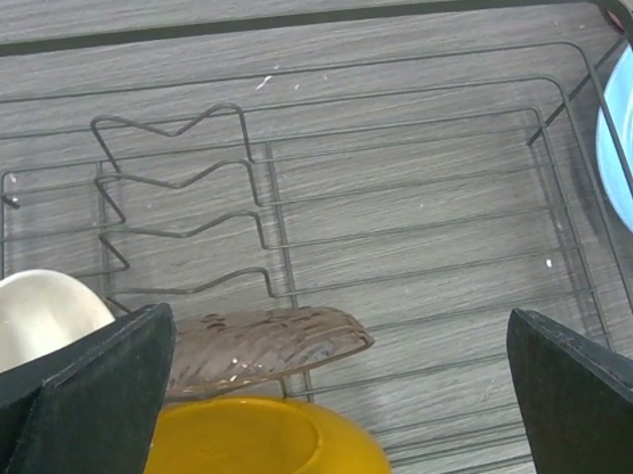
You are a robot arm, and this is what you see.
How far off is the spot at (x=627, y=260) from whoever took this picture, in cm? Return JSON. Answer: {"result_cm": 39}
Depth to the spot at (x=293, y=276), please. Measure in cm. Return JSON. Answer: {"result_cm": 38}
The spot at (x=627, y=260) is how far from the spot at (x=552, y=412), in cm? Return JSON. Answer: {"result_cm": 32}
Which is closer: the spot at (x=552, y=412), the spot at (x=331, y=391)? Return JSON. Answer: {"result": "spot at (x=552, y=412)"}
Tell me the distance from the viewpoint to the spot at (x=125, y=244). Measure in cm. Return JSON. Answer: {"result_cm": 38}
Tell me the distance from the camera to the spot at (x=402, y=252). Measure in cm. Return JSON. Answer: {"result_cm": 38}
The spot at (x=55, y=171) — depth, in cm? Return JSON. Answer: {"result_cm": 39}
